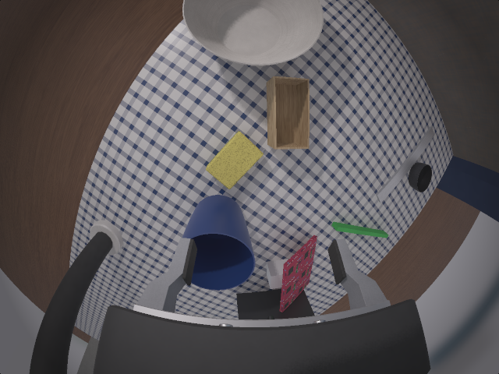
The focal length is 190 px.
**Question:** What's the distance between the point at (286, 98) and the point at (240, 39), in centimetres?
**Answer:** Around 13.7 centimetres

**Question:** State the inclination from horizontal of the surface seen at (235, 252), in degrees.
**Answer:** Around 87°

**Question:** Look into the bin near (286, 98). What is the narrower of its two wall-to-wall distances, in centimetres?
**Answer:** Around 5.2 centimetres

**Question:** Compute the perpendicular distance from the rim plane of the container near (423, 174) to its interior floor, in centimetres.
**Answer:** Around 3.2 centimetres

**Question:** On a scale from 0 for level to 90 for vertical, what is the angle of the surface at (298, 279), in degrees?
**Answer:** Around 39°

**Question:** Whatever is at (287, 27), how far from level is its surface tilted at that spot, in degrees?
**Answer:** Around 56°

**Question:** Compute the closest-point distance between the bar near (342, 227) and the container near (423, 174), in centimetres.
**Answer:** Around 14.8 centimetres

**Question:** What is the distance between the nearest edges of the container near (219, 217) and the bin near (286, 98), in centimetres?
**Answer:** Around 11.8 centimetres

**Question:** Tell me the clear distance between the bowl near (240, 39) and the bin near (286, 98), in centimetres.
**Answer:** Around 2.0 centimetres

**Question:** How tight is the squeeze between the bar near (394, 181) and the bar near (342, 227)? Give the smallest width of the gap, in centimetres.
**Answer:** Around 7.6 centimetres

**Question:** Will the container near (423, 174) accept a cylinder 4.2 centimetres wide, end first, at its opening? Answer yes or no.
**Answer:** Yes

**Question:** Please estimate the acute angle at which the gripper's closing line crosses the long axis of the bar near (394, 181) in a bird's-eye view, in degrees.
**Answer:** Around 45°

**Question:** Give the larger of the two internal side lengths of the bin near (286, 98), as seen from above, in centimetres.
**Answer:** Around 10.8 centimetres

